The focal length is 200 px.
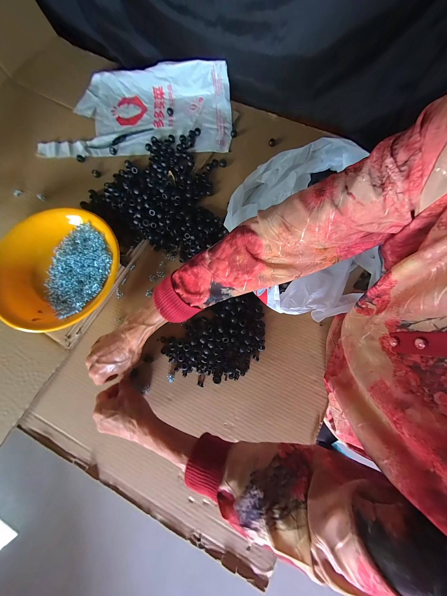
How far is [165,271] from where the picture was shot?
1.350 feet

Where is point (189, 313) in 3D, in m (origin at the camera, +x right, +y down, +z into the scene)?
(-0.048, 0.022, 0.279)

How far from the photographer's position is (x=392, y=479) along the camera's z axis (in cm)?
17.6

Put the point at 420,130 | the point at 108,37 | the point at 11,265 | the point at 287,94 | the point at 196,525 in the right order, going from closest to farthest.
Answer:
the point at 420,130 < the point at 196,525 < the point at 11,265 < the point at 287,94 < the point at 108,37

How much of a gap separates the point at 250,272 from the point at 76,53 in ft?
2.815

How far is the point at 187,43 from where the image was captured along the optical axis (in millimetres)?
473

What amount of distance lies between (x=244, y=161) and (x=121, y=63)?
18.29 inches

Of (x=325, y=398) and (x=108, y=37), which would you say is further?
(x=108, y=37)

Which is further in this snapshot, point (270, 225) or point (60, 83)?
point (60, 83)

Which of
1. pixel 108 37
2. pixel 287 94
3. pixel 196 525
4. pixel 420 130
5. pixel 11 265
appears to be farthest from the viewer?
pixel 108 37

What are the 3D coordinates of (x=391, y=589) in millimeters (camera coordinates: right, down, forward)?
(118, 204, 139)

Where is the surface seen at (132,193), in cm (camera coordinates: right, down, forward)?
(-19.6, -22.5, 42.6)

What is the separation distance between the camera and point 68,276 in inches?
15.29

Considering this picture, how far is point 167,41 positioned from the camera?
0.489 metres

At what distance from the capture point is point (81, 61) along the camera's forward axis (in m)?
0.565

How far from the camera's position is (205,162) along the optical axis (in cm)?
47.4

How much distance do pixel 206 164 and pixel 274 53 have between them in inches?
10.07

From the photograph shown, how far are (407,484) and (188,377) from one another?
0.293 m

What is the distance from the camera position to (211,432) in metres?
0.337

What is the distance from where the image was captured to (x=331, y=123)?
0.461 meters

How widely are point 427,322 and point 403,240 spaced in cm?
8.2

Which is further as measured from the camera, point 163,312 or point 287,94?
point 287,94

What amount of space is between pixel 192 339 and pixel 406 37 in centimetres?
63.1
